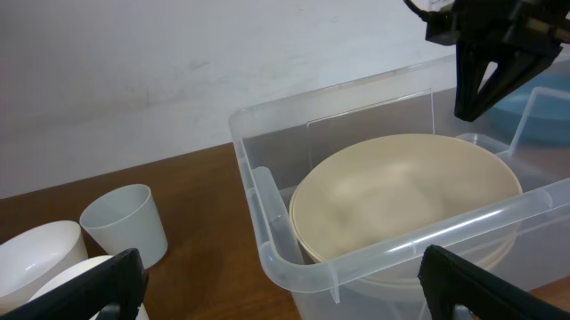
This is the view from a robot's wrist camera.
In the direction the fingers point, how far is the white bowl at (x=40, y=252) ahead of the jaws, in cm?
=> Roughly 20.7 cm
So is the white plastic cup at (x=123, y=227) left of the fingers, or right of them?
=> Left
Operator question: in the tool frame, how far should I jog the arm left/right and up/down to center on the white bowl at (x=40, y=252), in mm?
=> Left: 317 mm and down: 197 mm
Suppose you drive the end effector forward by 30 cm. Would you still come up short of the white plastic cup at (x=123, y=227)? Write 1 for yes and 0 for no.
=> 0
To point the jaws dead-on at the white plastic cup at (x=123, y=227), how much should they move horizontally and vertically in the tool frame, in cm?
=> Left: 16.8 cm and down: 12.0 cm
